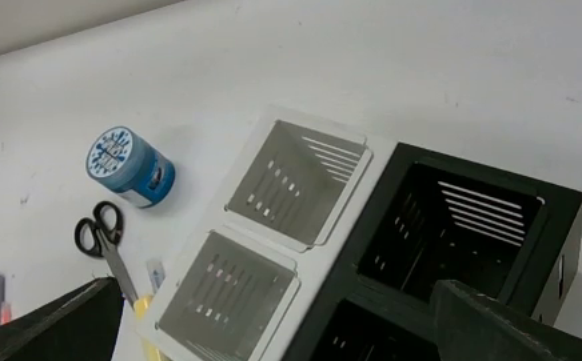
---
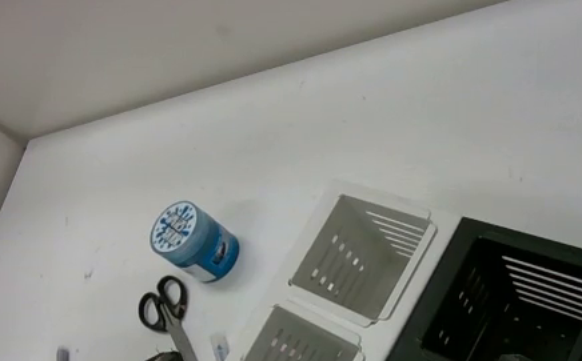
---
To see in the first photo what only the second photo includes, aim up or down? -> up
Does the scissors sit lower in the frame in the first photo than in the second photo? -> no
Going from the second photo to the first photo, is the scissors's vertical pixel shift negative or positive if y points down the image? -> negative
